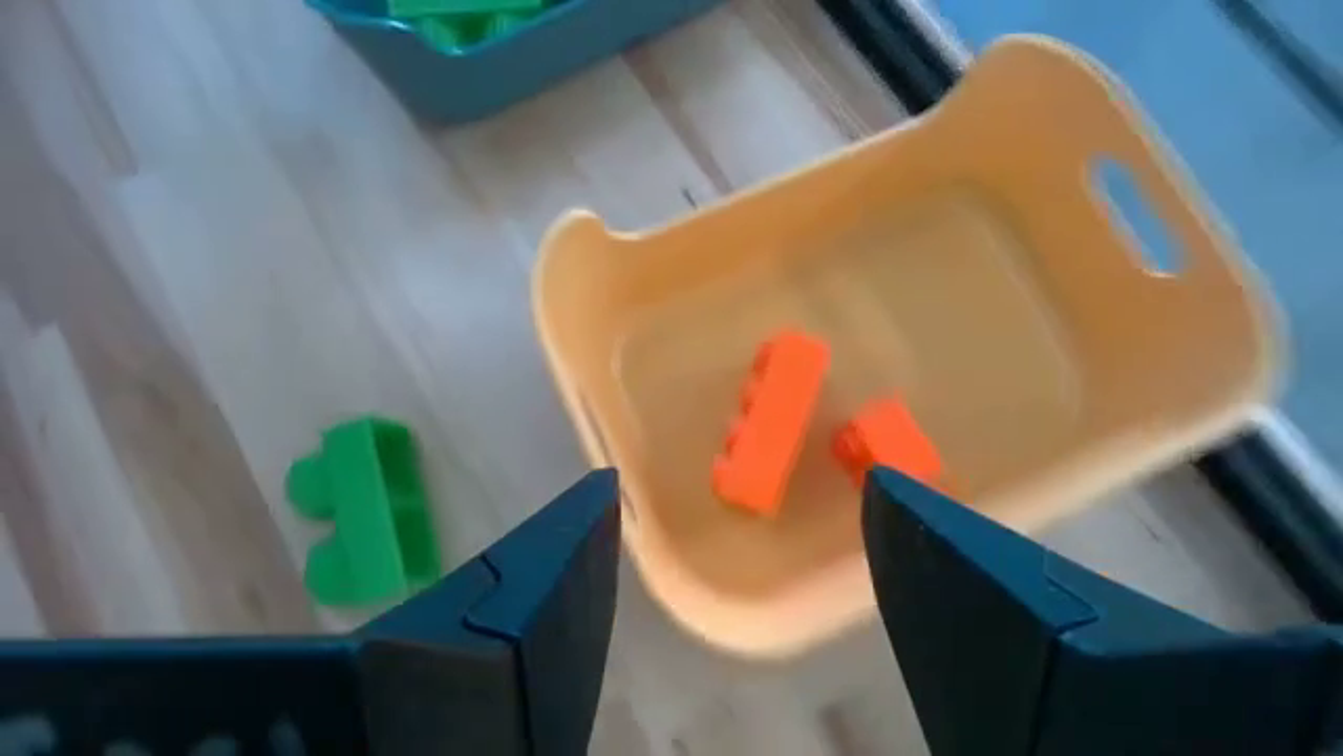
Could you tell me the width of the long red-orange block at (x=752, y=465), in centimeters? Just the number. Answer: 2.4
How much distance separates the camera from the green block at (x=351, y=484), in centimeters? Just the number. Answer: 23.6
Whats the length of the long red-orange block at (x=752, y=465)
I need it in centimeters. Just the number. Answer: 6.7
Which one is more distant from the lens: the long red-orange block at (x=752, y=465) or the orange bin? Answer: orange bin
